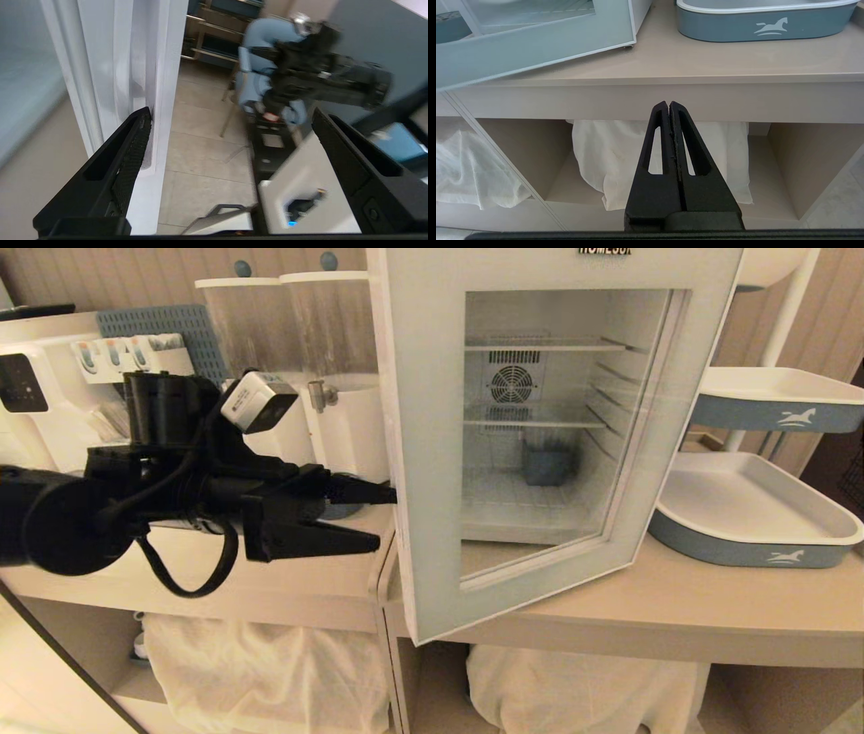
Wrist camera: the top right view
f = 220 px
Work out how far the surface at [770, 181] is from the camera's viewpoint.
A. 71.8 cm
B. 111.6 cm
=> A
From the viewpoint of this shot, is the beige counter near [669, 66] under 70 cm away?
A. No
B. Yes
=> B
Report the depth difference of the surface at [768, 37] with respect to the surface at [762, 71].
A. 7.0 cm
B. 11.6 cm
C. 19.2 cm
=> A
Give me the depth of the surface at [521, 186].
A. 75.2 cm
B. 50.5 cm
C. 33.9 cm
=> A
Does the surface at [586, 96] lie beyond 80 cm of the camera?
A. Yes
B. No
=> B
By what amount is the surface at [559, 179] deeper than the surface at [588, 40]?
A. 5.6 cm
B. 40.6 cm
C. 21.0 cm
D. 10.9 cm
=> B
